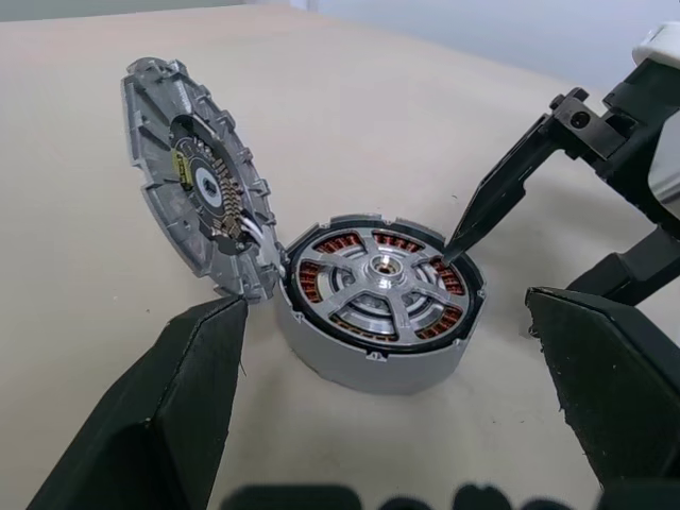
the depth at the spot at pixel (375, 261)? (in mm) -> about 180mm
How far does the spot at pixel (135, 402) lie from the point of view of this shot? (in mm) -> about 61mm
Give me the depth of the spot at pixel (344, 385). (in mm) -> about 156mm
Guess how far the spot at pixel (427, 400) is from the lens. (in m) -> about 0.160m
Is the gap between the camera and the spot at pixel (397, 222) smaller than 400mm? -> yes
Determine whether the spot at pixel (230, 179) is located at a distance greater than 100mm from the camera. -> yes
